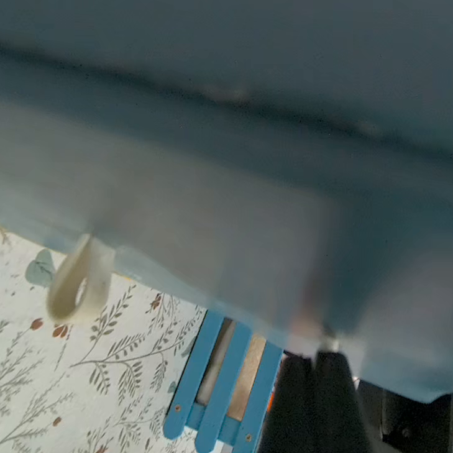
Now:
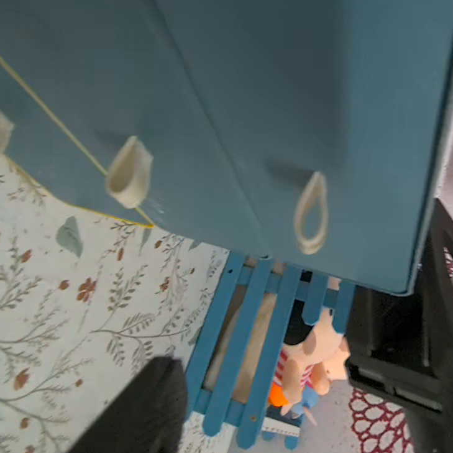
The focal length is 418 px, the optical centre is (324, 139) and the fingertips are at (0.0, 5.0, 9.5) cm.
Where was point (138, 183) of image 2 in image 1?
[94, 290]
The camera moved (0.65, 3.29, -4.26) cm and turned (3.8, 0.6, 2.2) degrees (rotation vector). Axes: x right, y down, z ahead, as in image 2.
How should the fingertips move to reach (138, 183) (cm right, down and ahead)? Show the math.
Match in image 1: (94, 290)
Lens distortion: small
With the camera's turn undone = (94, 290) rotated by (-3.8, -0.6, -2.2) degrees = (89, 332)
Shift in y = 332 - 183 = 149 px
Pixels from centre = 332 - 139 = 193 px
Depth = (focal length · move down - pixels from centre · move ahead) / shift = (418 · 3.29 - 193 · (-4.26)) / 149 = (1375.22 - (-822.18)) / 149 = 2197.4 / 149 = 14.7 cm
Right of the camera ≈ -6.6 cm
Down from the camera ≈ 1.4 cm
Offset = (right, down, depth) - fingertips = (-6.6, 1.4, 14.7) - (0.0, 5.0, 9.5) = (-6.6, -3.6, 5.2) cm
Would the fingertips close on that exact spot? no
